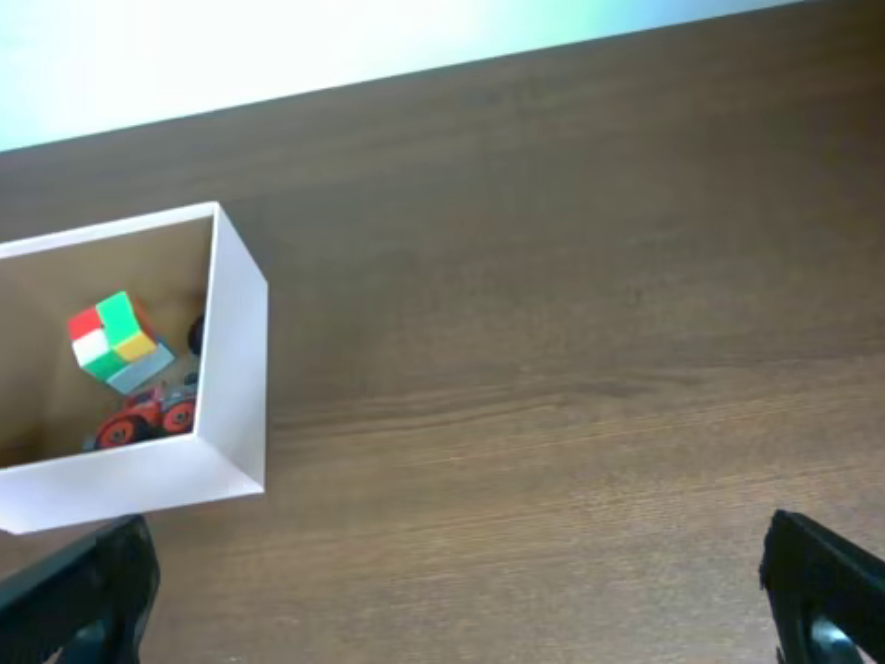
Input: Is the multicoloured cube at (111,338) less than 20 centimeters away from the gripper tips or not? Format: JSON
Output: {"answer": false}
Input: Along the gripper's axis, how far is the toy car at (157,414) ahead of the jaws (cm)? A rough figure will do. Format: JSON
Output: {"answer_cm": 27}
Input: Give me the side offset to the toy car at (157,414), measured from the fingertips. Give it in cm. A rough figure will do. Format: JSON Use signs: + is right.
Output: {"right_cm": -20}
